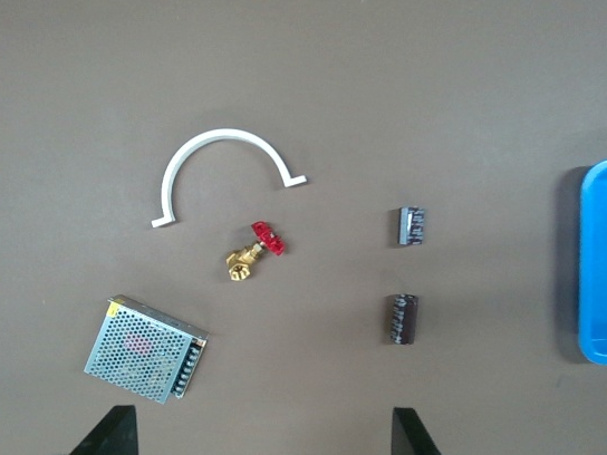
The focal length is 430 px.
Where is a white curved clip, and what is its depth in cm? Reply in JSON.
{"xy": [200, 141], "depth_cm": 53.2}
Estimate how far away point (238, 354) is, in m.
0.581
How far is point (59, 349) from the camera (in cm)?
57.5
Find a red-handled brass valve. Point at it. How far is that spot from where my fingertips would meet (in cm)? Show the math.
Where the fingertips would meet: at (264, 431), depth ≈ 16.4 cm
Red-handled brass valve: at (239, 262), depth ≈ 53.4 cm
Forward = object depth - fingertip depth = 53.4 - 16.4 = 37.0 cm
Right of the fingertips ≈ -5.4 cm
Down from the fingertips ≈ -6.9 cm
Straight-line distance = √(forward² + right² + down²) = √(37.0² + (-5.4)² + (-6.9)²) = 38.0 cm
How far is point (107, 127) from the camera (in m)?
0.545
